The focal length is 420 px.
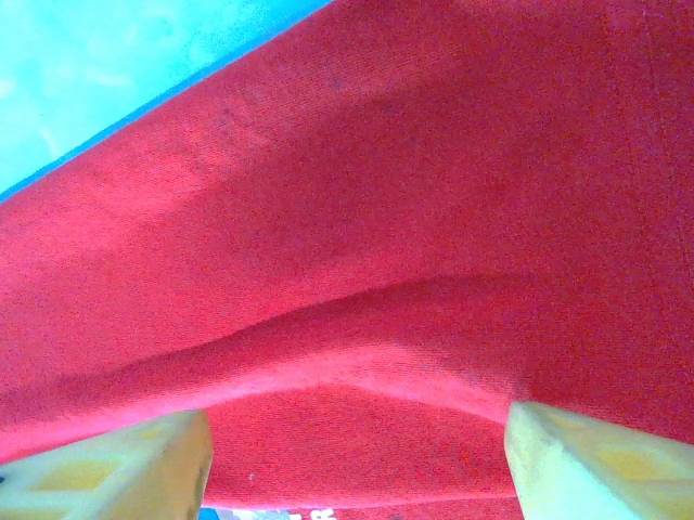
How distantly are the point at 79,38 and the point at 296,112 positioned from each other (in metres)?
0.084

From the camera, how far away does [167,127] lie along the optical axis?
12.0 cm

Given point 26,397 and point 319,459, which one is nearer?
point 319,459

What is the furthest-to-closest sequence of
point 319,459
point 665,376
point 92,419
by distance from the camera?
1. point 92,419
2. point 319,459
3. point 665,376

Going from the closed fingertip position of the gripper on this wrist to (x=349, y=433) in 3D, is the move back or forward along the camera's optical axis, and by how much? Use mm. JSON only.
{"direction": "forward", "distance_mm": 29}

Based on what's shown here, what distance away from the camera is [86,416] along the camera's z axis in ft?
0.475

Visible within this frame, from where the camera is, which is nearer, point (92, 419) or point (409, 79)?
point (409, 79)

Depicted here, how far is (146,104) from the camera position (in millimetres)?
133

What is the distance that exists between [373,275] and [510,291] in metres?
0.034

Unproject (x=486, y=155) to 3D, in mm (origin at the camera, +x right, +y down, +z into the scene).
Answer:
(32, -25, 100)

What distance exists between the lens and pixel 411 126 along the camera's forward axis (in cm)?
10.4

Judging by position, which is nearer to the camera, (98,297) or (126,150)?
(126,150)

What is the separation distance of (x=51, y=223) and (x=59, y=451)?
101mm

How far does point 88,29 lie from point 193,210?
0.232 feet

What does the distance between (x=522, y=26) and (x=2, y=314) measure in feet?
0.652

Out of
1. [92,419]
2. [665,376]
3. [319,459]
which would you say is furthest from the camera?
[92,419]

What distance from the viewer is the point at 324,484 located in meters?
0.123

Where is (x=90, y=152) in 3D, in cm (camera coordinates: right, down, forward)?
(-8.0, -3.4, 13.0)

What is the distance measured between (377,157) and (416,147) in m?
0.010

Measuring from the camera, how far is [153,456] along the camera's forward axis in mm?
70

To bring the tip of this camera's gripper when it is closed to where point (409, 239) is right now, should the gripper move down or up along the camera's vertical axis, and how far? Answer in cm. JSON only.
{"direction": "up", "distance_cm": 4.2}

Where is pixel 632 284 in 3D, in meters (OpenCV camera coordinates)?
(0.066, 0.006, 0.098)

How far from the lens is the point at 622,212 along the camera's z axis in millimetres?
96

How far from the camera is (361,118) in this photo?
107mm

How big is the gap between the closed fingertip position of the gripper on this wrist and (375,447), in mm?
32

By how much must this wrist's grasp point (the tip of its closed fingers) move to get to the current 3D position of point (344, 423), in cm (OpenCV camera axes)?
(-0.3, 1.1, 2.9)

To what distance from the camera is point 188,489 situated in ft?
0.271
